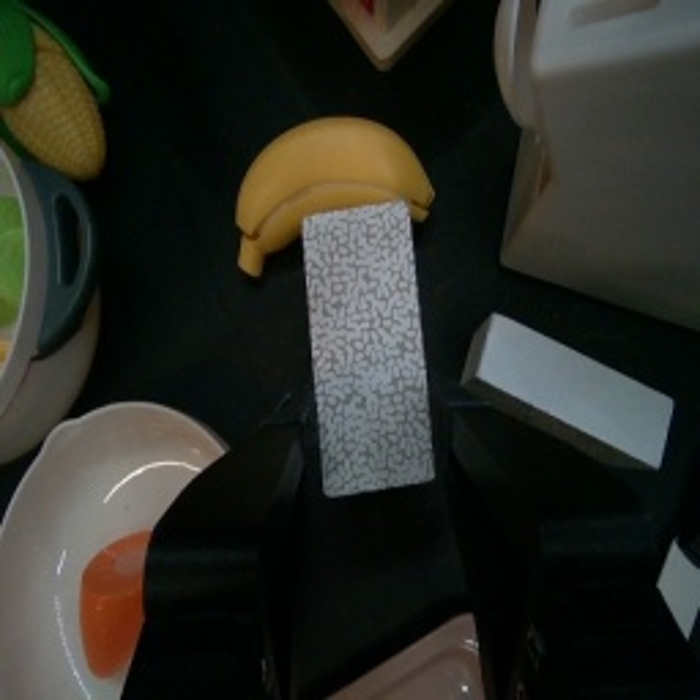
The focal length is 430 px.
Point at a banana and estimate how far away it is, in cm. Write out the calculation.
Position in the image: (324, 187)
Endpoints: (236, 214), (415, 154)
Size in pixels = √((415 - 236)² + (214 - 154)²) = 189 px
Actual size ≈ 8.4 cm
Depth = focal length · actual size / size in pixels = 430 · 8.4 / 189 = 19.1 cm
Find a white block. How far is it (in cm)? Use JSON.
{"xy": [570, 389], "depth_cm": 16.4}
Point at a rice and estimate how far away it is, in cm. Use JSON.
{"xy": [370, 343], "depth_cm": 12.9}
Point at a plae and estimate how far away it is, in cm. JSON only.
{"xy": [121, 452], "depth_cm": 19.4}
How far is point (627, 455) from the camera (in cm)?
16.1
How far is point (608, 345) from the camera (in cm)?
20.0
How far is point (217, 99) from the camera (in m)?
0.233
